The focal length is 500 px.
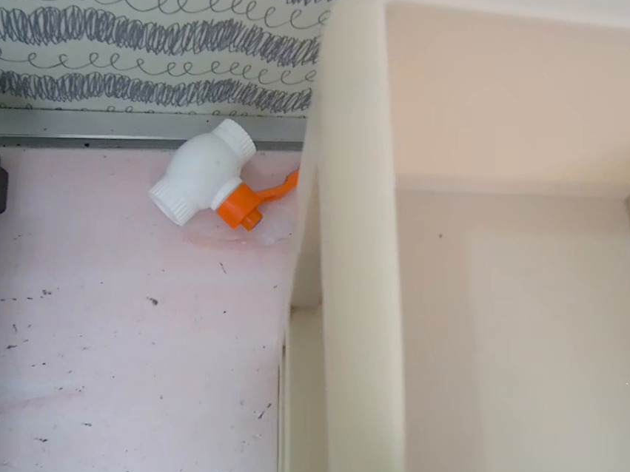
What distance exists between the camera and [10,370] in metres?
0.309

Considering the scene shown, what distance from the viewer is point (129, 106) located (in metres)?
0.393

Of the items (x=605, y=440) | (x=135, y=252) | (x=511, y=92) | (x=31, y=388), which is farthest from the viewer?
(x=135, y=252)

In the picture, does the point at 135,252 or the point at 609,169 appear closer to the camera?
the point at 609,169

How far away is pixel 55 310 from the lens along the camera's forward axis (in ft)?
1.067

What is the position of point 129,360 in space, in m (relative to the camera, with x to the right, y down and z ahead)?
(-0.113, 0.073, 0.322)

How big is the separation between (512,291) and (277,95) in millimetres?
286

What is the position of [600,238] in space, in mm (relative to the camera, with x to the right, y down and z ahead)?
(95, 1, 156)

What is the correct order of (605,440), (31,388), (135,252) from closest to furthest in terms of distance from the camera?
(605,440), (31,388), (135,252)

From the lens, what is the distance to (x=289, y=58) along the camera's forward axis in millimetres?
358

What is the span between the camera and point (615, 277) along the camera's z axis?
0.153 m

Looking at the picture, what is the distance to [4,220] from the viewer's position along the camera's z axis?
33.9 centimetres

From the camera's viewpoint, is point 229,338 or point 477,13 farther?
point 229,338

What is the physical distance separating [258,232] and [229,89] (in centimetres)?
10.4

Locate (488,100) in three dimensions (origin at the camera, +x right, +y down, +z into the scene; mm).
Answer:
(40, -29, 110)

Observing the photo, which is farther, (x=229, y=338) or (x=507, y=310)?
(x=229, y=338)

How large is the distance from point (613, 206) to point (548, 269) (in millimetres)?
34

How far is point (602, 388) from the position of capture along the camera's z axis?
14.3 cm

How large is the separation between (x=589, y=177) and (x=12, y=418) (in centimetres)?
31.9

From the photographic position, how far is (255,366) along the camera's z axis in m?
0.333

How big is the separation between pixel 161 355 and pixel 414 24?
284 millimetres

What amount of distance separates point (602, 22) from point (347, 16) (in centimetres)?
4.8

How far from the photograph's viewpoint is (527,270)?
0.152 meters
